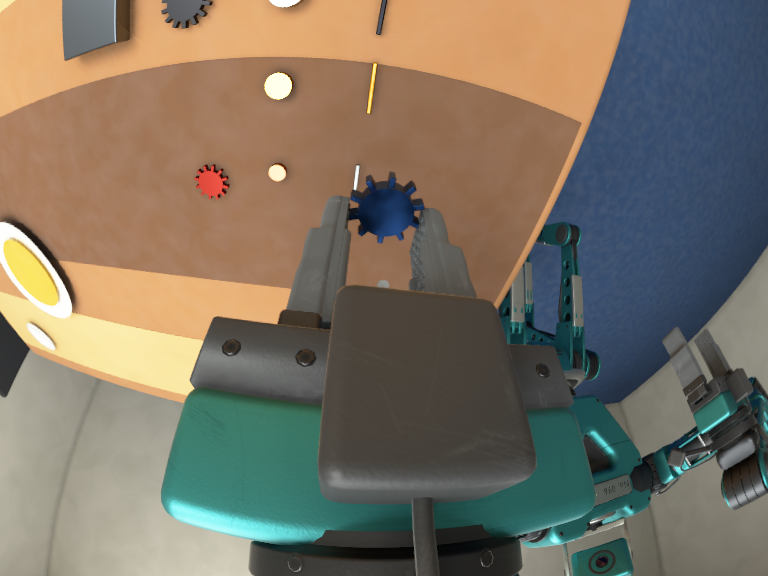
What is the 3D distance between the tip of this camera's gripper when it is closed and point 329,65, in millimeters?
213

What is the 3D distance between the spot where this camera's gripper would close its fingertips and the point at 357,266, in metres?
0.28

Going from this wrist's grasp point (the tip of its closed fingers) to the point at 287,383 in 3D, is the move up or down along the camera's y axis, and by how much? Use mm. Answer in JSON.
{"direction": "down", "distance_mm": 51}

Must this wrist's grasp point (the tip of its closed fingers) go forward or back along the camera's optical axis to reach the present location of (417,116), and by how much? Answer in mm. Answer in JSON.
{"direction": "forward", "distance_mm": 136}

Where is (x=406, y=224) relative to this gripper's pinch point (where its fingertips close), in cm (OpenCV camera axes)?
(1.2, 0.2, -1.0)

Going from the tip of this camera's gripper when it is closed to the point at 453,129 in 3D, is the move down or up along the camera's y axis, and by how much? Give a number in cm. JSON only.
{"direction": "up", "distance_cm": 13.6}

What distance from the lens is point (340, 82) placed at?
26.4 centimetres

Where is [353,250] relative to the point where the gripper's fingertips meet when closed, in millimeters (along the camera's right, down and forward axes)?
(-39, -18, 259)

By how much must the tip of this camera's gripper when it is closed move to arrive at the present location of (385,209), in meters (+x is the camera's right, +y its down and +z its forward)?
(0.002, -0.004, -0.016)

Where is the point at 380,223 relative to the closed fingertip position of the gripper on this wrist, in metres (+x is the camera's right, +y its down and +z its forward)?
(0.000, 0.001, -0.011)

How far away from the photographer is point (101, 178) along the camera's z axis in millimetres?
305

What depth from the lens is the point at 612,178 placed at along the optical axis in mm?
1064

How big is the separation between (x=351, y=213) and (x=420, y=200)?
3.2cm

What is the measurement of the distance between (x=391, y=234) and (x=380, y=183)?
25 millimetres

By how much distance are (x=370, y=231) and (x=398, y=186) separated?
2.5cm

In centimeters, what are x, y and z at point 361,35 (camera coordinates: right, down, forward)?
(-2.1, -23.7, 23.1)

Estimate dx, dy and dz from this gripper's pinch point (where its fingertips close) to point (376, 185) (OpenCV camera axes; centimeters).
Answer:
(-0.2, -1.4, -2.0)

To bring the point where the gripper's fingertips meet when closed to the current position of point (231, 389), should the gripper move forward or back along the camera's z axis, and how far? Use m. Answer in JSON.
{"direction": "back", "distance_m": 0.096}

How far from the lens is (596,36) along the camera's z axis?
205 mm

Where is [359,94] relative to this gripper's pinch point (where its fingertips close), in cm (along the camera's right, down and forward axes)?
(-2.3, -16.1, 11.9)
